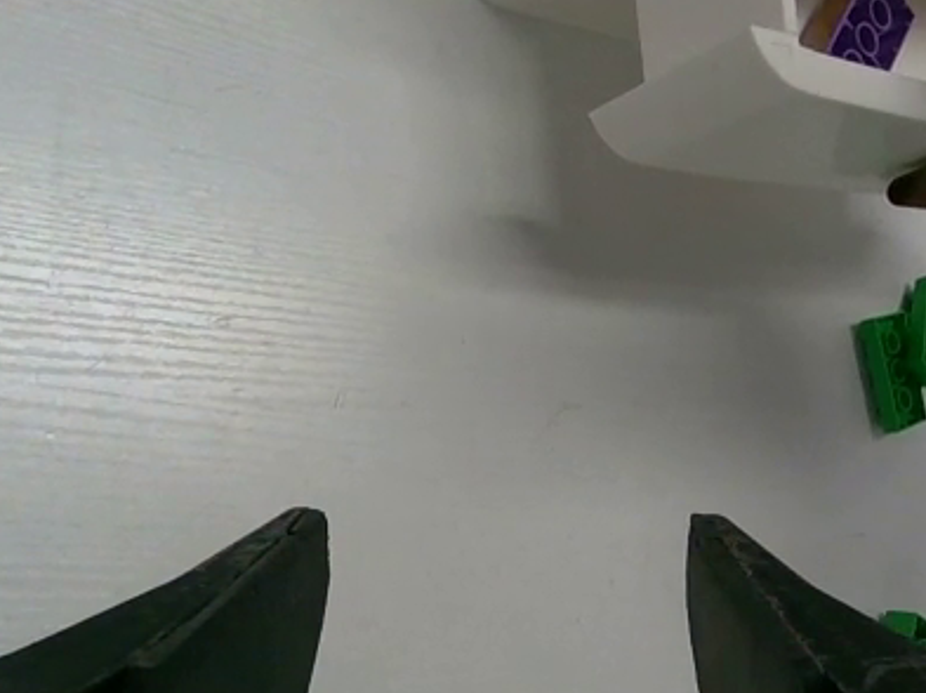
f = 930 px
| the purple lego at column 861, row 24 distance along gripper axis | 0.265 meters |
| the purple lego at column 861, row 24 L/R | right |
